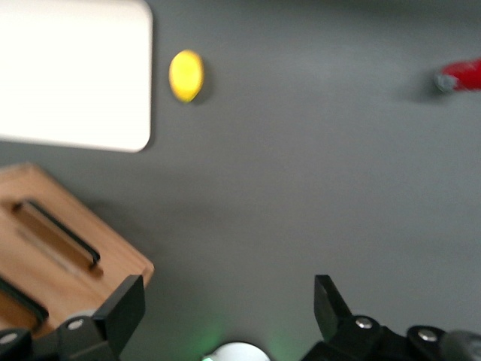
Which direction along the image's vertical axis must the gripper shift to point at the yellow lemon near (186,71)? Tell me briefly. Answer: In the picture, up.
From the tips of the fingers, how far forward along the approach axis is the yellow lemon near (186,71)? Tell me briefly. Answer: 0.37 m forward.
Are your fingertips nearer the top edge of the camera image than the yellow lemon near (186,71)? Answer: No.
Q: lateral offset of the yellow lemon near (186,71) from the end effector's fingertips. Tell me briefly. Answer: Best guess: 0.09 m left.
